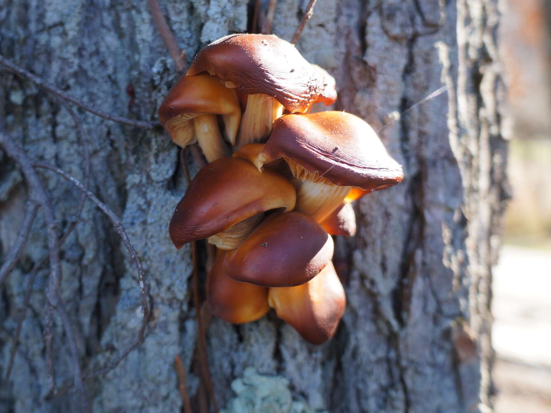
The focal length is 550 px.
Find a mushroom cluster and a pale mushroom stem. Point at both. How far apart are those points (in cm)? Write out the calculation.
Mushroom cluster: pixel (272, 180), depth ≈ 16.3 cm
Pale mushroom stem: pixel (320, 198), depth ≈ 17.1 cm
Difference across the image ≈ 1.6 cm
Depth difference = 17.1 - 16.3 = 0.8 cm
Straight-line distance = √(difference across the image² + depth difference²) = √(1.6² + 0.8²) = 1.8 cm
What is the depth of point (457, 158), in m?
0.205
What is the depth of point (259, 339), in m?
0.192
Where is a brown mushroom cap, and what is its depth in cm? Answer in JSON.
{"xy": [266, 70], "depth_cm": 14.9}
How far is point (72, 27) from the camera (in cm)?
20.0
